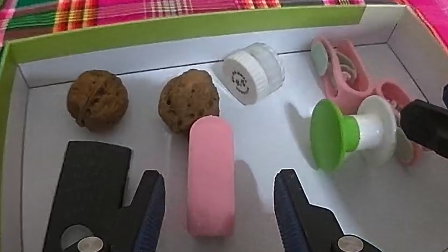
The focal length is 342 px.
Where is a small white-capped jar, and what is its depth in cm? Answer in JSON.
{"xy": [253, 73], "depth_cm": 15.5}
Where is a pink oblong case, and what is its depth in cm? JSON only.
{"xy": [210, 178], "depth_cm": 12.3}
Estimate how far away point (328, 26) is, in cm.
19.2
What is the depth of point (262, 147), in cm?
16.0
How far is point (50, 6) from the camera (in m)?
0.214
